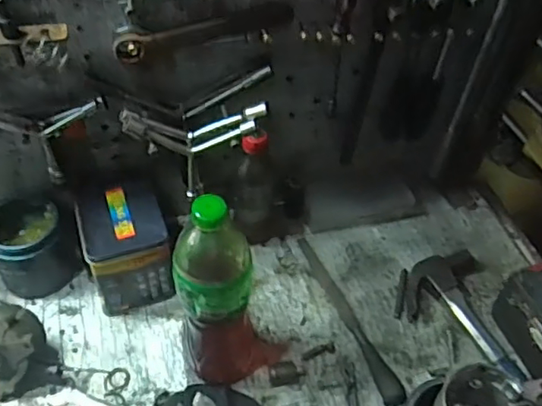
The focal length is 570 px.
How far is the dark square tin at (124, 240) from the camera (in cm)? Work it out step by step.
Edge pixels: (100, 187), (141, 308)
Actual span ≈ 16.1 cm
Span in the image = √((141 − 100)² + (308 − 187)²) = 128 px
Distance = focal length × actual span ÷ span in the image = 570 × 16.1 ÷ 128 = 71.7 cm
